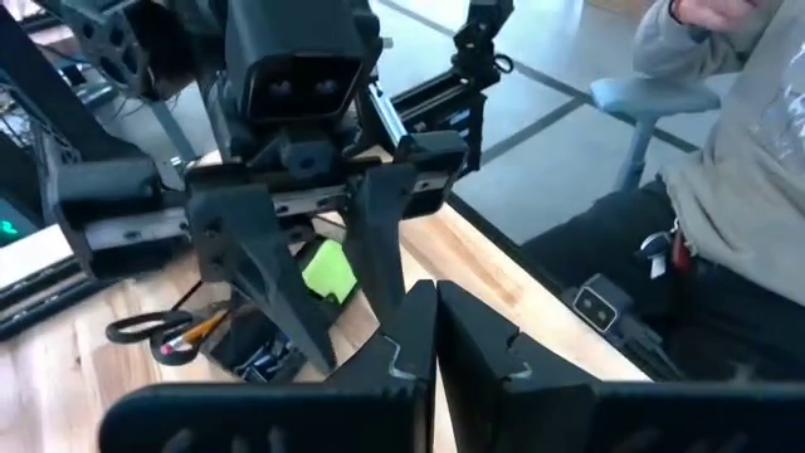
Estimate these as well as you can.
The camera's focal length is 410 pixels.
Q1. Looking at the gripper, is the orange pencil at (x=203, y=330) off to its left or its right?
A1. In this image, the orange pencil at (x=203, y=330) sits on the gripper's left.

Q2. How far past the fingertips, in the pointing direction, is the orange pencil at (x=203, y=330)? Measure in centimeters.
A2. The axial distance from the jaws to the orange pencil at (x=203, y=330) is 21.6 centimeters.

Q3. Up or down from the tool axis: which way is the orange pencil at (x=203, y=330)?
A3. For pointing at the orange pencil at (x=203, y=330), the required vertical shift in gripper coordinates is down.

